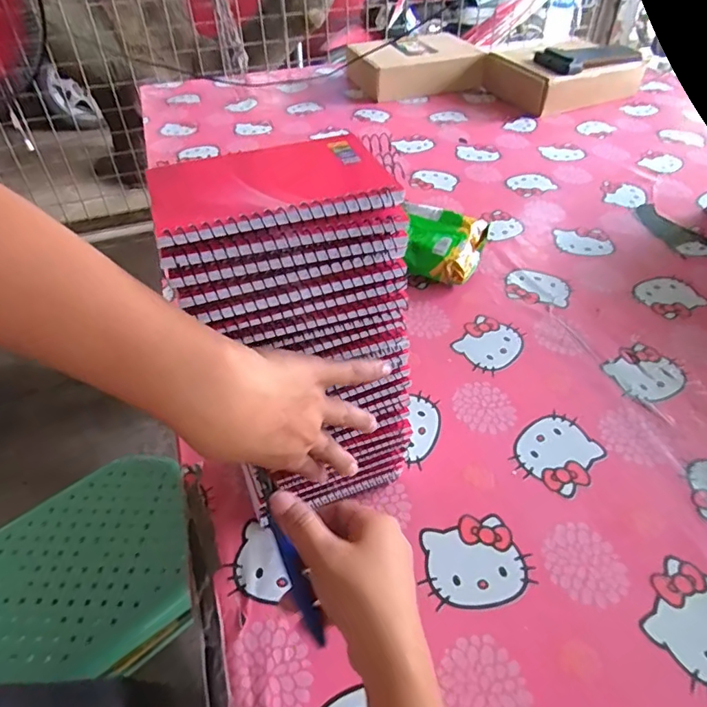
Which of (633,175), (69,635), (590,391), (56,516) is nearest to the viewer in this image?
(590,391)

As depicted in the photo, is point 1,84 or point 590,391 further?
point 1,84

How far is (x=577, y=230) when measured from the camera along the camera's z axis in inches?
30.74

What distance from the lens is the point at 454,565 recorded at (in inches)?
16.72

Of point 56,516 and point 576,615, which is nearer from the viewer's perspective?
point 576,615

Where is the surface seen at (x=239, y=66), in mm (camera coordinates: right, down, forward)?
(-300, -757, 1383)

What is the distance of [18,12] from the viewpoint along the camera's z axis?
115.6cm

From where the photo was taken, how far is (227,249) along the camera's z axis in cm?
26.8

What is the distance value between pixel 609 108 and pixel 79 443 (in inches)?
65.60

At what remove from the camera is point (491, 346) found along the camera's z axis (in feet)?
1.992

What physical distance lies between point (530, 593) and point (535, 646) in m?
0.038

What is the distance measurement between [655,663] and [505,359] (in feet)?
1.014

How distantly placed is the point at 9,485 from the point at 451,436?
4.936 ft

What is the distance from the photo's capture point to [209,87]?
4.271 feet

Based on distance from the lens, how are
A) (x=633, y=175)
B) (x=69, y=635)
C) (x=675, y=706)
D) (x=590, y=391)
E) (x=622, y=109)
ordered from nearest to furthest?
1. (x=675, y=706)
2. (x=590, y=391)
3. (x=69, y=635)
4. (x=633, y=175)
5. (x=622, y=109)

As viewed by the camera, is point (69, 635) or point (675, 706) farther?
point (69, 635)

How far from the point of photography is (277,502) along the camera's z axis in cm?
34.1

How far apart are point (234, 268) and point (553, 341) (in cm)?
44.8

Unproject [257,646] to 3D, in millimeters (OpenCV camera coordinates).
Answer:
(-70, 214, 382)

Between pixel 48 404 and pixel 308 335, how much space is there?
64.76 inches

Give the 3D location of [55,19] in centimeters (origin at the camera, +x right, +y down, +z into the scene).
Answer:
(-68.7, -76.9, 120.9)

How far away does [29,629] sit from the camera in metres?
0.647

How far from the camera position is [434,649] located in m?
0.380
